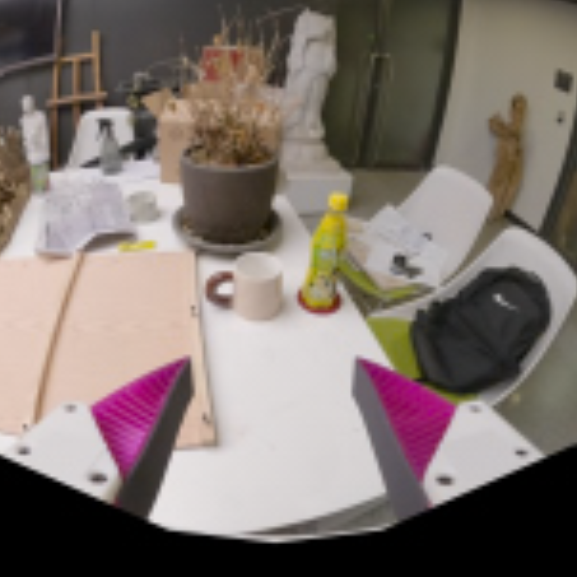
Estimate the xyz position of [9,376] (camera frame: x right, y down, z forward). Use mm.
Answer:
(-466, 175, 399)

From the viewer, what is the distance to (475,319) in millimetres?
869

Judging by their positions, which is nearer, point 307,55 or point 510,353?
point 510,353

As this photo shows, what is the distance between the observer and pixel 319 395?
1.650 ft

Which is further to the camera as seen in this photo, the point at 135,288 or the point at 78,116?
the point at 78,116

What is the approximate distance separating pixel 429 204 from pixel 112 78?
7.868 feet

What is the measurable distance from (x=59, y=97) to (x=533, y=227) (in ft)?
15.18

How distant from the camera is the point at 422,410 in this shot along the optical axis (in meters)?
0.11

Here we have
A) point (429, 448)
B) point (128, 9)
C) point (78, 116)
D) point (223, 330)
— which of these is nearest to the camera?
point (429, 448)

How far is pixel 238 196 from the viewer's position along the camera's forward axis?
2.204 feet

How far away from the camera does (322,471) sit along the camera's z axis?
0.40m

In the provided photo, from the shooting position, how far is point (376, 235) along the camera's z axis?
143.8cm

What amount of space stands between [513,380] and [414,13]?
140.81 inches

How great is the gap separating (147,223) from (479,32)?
409.8cm

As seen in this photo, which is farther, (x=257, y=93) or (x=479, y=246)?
(x=479, y=246)

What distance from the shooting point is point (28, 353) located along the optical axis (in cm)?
44.6

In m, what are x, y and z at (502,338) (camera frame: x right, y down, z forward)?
(0.595, 0.161, 0.787)

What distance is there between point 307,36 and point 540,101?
2.48 metres

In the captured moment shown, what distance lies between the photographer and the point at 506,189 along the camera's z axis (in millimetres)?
2820

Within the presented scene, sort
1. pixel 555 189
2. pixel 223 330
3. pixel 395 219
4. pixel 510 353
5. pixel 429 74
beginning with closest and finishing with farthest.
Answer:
pixel 223 330, pixel 510 353, pixel 395 219, pixel 555 189, pixel 429 74

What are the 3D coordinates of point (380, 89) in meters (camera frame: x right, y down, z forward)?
(0.985, -2.019, 2.930)

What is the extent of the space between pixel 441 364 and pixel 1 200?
1.40 meters

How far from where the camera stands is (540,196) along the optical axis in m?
2.61
